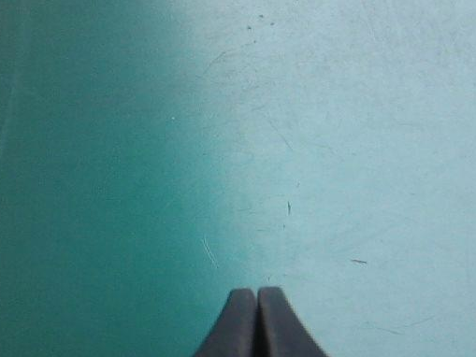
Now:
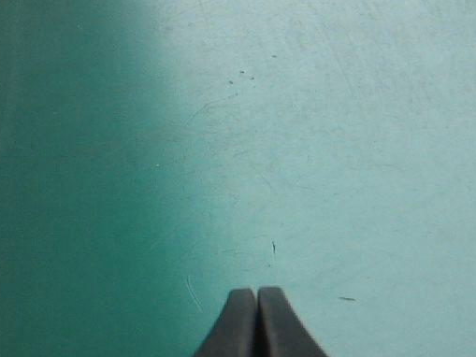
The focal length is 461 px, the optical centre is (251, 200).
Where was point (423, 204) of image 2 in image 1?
[442, 167]
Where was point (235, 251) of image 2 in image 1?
[250, 211]
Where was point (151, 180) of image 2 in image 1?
[167, 134]
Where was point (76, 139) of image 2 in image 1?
[89, 88]
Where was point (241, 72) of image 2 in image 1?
[260, 16]
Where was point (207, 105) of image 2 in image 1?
[223, 53]
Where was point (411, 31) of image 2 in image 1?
out of view
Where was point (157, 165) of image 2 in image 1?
[173, 119]
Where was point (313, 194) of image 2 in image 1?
[331, 154]
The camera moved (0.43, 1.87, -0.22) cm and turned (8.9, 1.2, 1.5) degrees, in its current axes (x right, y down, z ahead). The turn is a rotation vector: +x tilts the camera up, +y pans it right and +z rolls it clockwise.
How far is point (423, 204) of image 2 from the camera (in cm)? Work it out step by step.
In image 1: (442, 167)
Lens distortion: small
Corrected for the turn = (442, 167) rotated by (-8.9, -1.2, -1.5) degrees = (431, 234)
Disparity in y = 234 - 204 = 30 px
Pixels from centre = 234 - 200 = 34 px
Depth = (focal length * move down - pixels from centre * move ahead) / disparity = (461 * 1.87 - 34 * (-0.22)) / 30 = (862.07 - (-7.48)) / 30 = 869.55 / 30 = 29.0 cm
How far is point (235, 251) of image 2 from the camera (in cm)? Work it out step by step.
In image 1: (250, 211)
Lens distortion: small
Corrected for the turn = (250, 211) rotated by (-8.9, -1.2, -1.5) degrees = (241, 284)
Disparity in y = 284 - 251 = 33 px
Pixels from centre = 284 - 200 = 84 px
Depth = (focal length * move down - pixels from centre * move ahead) / disparity = (461 * 1.87 - 84 * (-0.22)) / 33 = (862.07 - (-18.48)) / 33 = 880.55 / 33 = 26.7 cm
